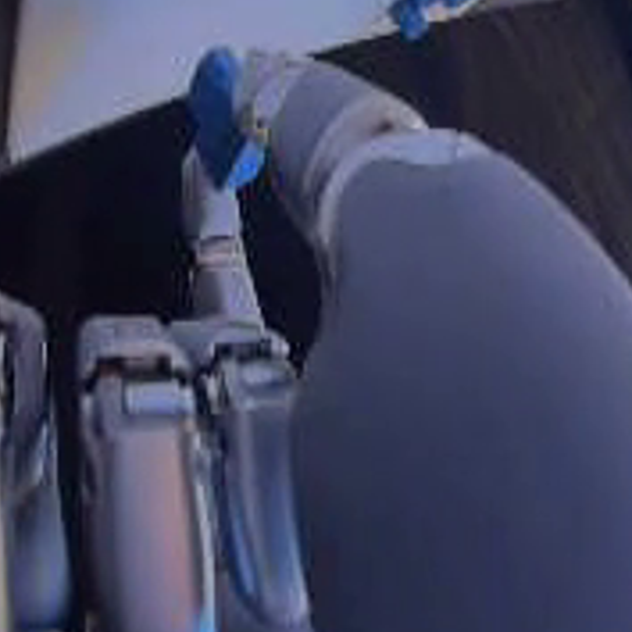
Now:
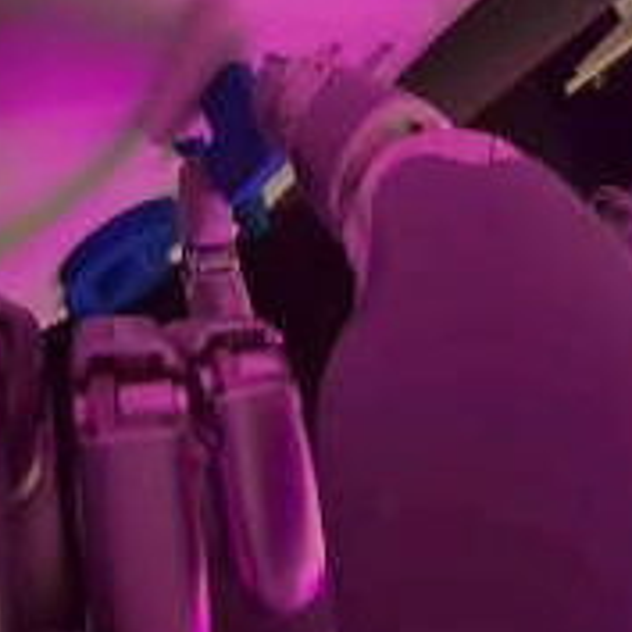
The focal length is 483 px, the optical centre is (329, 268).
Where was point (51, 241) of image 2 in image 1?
out of view
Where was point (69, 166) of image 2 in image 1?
out of view
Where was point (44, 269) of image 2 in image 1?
out of view
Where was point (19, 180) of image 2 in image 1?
out of view
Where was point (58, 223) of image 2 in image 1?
out of view
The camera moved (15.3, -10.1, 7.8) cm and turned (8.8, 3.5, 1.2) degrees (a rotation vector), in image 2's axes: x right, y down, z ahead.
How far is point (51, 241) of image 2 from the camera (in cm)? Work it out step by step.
In image 1: out of view, so can't triangulate
Estimated depth ~ 16.0 cm
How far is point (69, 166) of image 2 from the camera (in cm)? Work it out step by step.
In image 1: out of view, so can't triangulate
Estimated depth ~ 12.8 cm
